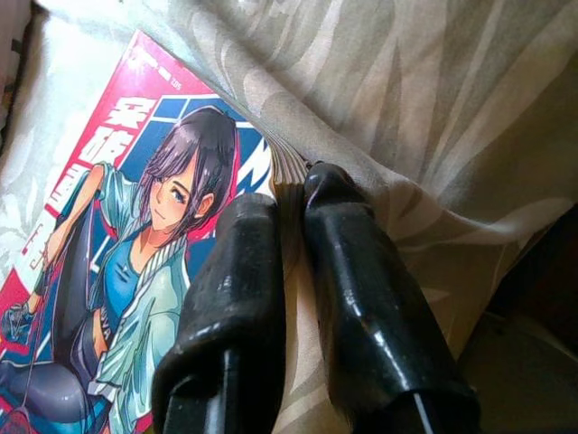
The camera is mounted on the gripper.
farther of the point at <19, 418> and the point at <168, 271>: the point at <19, 418>
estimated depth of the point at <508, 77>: 12.5 cm
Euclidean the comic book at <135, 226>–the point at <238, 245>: 10.0 cm
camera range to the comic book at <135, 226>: 15.1 cm
